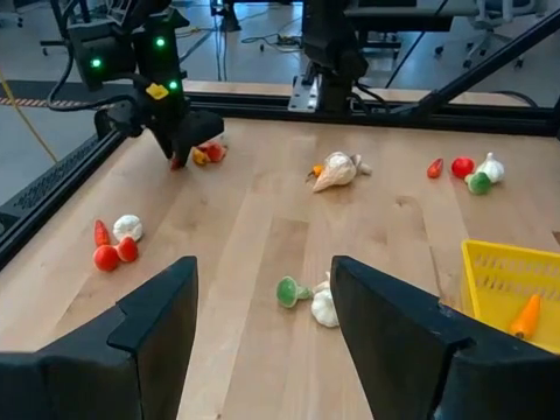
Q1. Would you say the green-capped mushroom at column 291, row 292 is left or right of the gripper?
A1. Right.

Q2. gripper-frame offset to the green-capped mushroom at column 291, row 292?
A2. 4.9 cm right, 14.6 cm down, 23.0 cm forward.

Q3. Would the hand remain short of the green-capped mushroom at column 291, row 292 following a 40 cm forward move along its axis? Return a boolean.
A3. False

